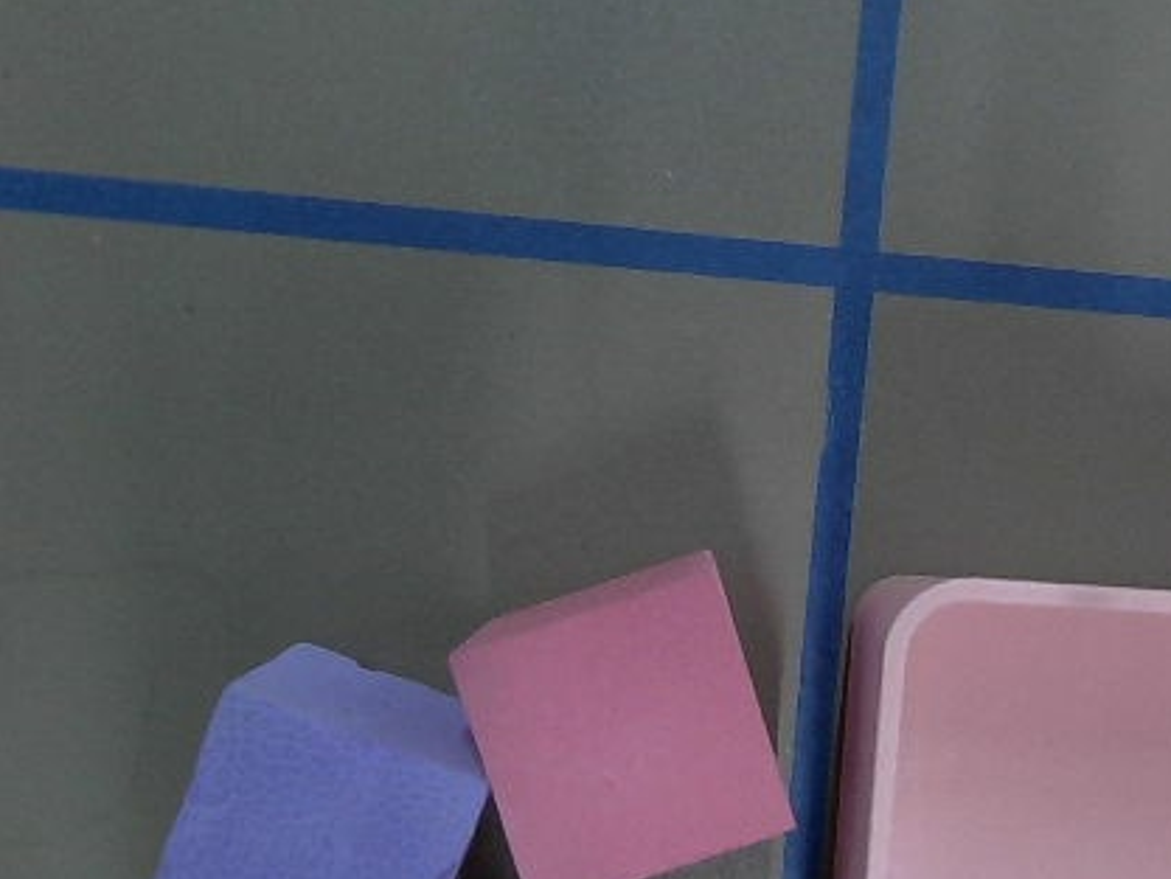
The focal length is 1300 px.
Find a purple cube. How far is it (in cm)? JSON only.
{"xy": [332, 804], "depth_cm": 28.0}
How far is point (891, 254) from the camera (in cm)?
33.7
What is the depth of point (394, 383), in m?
0.331
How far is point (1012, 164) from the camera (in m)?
0.337
